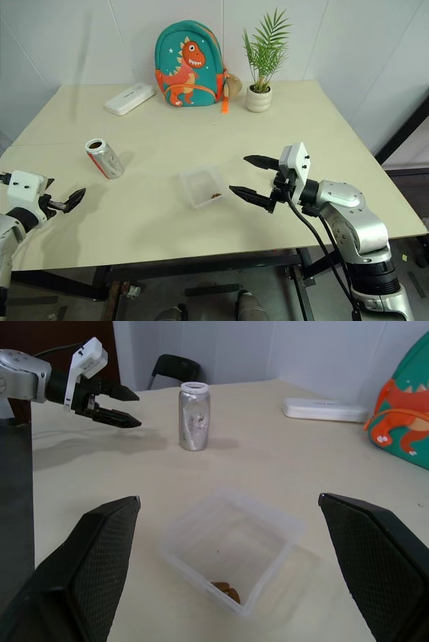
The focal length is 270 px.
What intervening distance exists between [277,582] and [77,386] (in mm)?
353

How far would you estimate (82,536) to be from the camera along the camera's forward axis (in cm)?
6.7

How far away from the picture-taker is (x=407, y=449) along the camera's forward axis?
0.465 m

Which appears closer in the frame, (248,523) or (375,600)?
(375,600)

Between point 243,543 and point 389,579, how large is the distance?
0.234 metres

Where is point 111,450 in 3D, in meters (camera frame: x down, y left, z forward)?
(-0.051, 0.167, 0.448)

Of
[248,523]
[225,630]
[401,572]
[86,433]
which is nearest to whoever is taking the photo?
[401,572]

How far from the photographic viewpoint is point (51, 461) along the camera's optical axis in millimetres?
410

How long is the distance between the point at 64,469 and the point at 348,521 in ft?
1.338

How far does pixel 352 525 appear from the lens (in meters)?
0.080

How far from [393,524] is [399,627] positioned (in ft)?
0.080

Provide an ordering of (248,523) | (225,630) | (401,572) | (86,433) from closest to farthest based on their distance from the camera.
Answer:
(401,572), (225,630), (248,523), (86,433)

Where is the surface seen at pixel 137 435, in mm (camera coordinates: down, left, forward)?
(-86, 137, 500)

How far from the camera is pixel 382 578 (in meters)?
0.066

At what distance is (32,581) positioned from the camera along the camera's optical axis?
0.056 meters

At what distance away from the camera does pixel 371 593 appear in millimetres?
70

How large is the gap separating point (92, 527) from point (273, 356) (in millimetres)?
960

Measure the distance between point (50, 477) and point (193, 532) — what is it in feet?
0.762

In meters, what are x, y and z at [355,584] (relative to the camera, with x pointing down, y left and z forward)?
(0.031, -0.043, 0.077)

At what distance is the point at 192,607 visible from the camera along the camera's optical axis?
23.0 centimetres

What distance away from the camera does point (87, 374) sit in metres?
0.354

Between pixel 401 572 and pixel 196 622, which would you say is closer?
pixel 401 572

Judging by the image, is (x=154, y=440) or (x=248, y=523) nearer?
(x=248, y=523)
